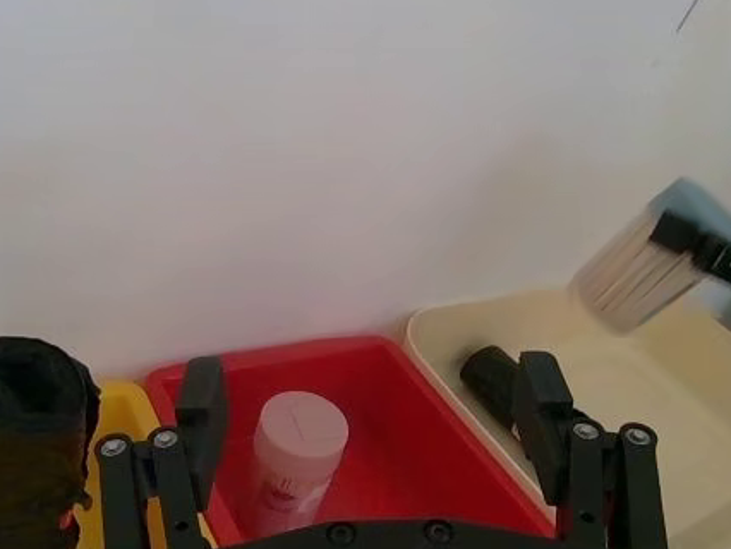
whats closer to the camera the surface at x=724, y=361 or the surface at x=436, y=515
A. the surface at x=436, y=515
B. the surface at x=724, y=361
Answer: A.
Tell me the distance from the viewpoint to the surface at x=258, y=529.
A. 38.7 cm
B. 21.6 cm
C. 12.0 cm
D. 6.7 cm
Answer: A.
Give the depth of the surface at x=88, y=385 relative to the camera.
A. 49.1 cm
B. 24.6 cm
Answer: B.
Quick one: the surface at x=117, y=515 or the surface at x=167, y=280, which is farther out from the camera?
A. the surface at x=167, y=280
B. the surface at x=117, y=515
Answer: A.
